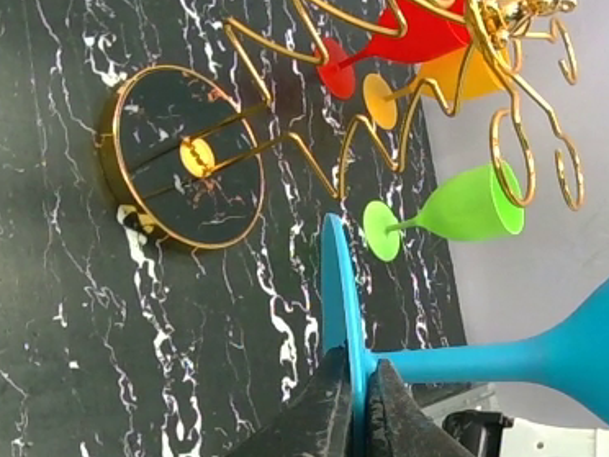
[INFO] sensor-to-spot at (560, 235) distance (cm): 83.9
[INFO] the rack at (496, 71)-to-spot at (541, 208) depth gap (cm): 50.0
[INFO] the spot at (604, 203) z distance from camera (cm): 80.2
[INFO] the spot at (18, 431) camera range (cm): 40.5
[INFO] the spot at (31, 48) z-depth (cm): 48.2
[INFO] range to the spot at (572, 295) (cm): 82.4
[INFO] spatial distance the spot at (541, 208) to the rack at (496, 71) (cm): 54.8
